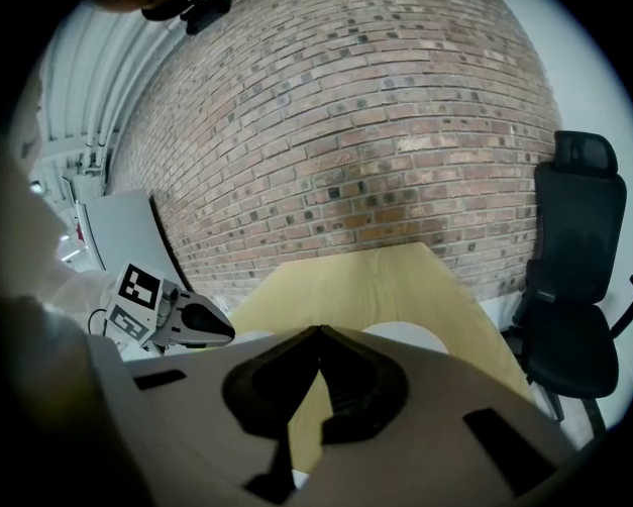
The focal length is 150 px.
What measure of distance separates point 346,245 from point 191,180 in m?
0.933

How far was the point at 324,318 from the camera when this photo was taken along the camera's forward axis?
1.027ft

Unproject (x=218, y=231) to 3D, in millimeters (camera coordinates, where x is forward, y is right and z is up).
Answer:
(768, -552, 120)

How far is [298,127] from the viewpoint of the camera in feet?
1.527

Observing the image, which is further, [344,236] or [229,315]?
[344,236]

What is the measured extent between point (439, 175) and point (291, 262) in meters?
0.702

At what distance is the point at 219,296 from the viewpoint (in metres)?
1.030

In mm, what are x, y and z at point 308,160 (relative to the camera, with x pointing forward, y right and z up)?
(512, -31, 348)

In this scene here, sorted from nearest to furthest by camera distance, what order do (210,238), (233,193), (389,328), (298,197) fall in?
(389,328), (298,197), (233,193), (210,238)

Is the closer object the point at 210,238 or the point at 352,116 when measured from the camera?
the point at 352,116

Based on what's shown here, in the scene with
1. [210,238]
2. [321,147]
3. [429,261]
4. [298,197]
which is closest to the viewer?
[429,261]

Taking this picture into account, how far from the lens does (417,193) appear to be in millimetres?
461

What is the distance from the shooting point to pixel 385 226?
54.2 centimetres

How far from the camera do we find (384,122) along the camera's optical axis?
1.282 ft

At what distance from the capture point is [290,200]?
59.5 centimetres

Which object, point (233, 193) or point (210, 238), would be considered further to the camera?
point (210, 238)

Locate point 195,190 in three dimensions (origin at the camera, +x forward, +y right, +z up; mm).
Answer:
(698, -695, 358)

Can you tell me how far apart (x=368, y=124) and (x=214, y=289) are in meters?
1.329

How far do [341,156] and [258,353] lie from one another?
22.93 inches

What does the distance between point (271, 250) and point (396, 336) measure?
2.088 ft

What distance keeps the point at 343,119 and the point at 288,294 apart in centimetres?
61.5

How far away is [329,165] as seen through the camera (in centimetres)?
50.1

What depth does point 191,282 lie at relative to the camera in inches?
42.97
